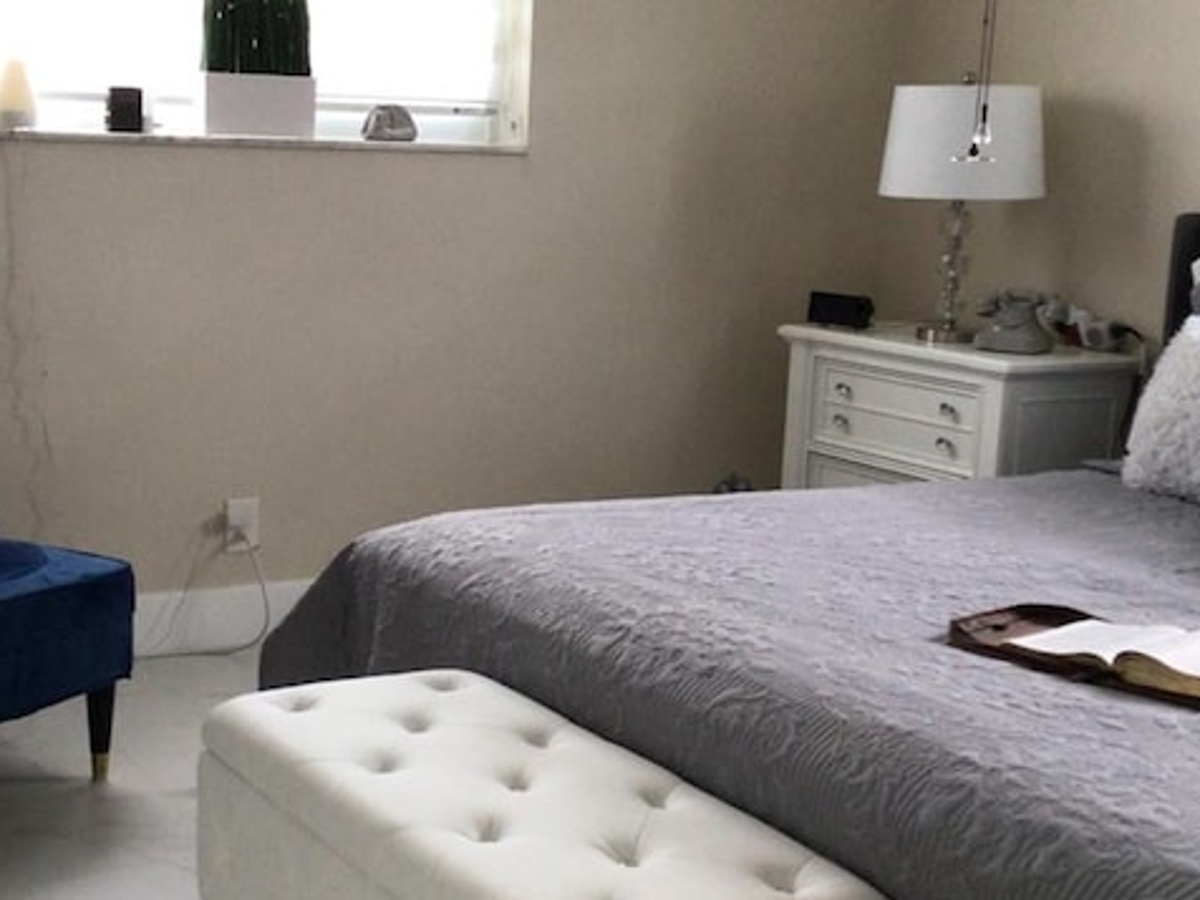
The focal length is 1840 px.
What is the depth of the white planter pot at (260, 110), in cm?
392.4
